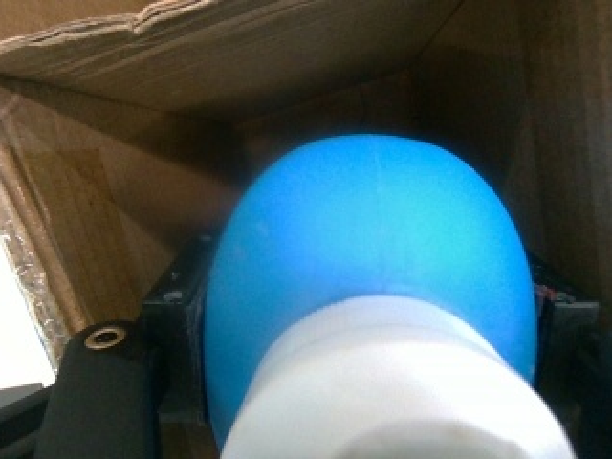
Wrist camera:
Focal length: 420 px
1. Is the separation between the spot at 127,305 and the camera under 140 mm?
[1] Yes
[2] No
1
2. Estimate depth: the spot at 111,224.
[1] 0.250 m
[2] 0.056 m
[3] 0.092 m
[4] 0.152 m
3
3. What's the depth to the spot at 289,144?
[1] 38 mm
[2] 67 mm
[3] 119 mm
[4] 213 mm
4
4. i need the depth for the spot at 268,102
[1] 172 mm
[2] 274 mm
1
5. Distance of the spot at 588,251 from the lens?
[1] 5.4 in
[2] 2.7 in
2
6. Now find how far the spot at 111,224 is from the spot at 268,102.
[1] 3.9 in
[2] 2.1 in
1
